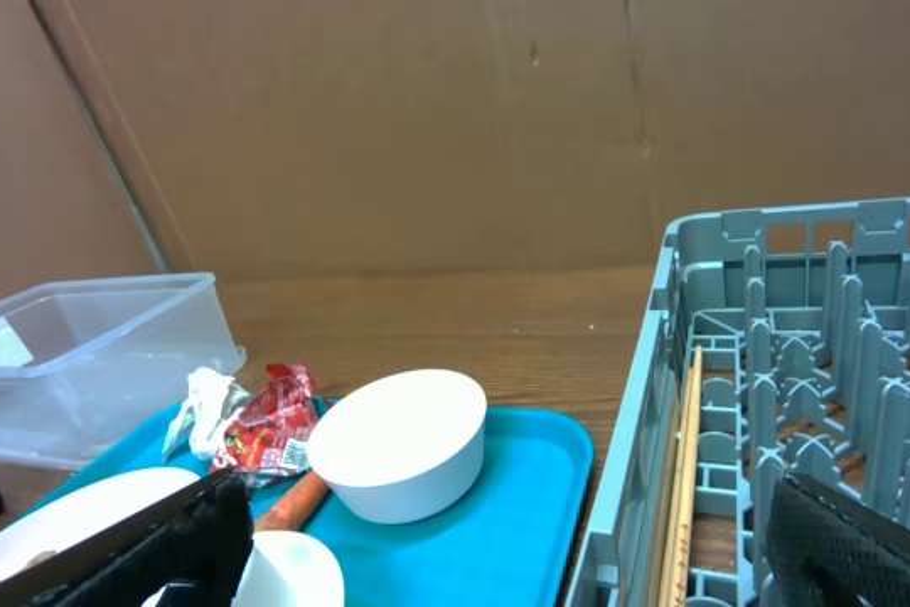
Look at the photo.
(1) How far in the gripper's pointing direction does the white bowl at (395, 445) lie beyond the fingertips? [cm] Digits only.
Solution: 24.1
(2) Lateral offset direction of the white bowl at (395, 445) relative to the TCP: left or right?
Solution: left
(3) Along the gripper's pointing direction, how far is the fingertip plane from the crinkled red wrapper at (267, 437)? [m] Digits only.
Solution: 0.263
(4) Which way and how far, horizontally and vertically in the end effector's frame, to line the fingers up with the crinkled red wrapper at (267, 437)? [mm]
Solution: left 186, down 197
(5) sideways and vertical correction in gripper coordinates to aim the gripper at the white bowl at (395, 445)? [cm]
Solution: left 8.2, down 18.6
